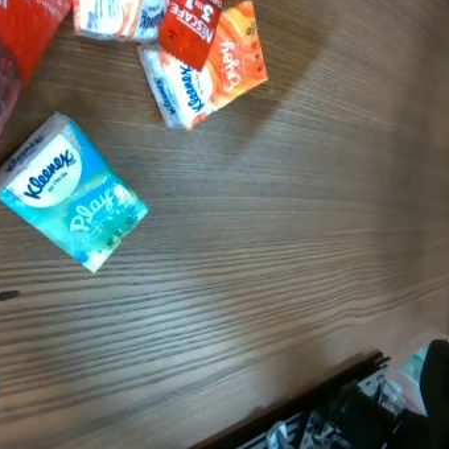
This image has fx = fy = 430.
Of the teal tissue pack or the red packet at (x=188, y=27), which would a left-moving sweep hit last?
the teal tissue pack
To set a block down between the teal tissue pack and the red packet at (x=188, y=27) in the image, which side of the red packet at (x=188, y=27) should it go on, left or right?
left
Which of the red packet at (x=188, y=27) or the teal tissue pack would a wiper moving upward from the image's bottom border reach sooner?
the teal tissue pack
